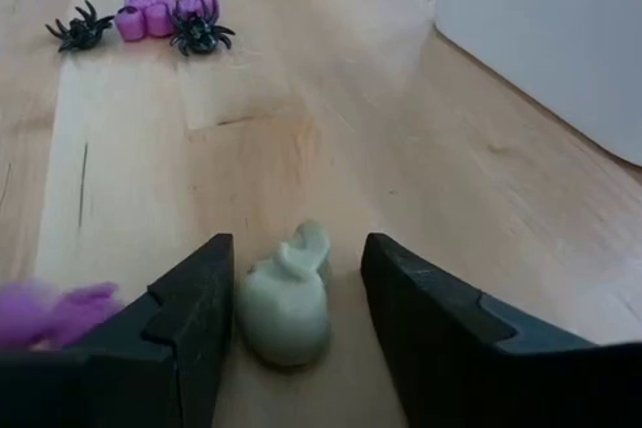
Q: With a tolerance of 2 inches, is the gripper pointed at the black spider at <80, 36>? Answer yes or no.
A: no
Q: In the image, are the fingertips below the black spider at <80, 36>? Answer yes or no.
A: yes
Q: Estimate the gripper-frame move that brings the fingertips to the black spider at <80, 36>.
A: 3.6 inches left; 2.1 inches up; 3.9 inches forward
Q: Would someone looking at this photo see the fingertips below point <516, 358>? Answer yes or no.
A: no
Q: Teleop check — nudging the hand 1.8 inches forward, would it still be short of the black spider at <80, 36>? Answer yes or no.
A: yes
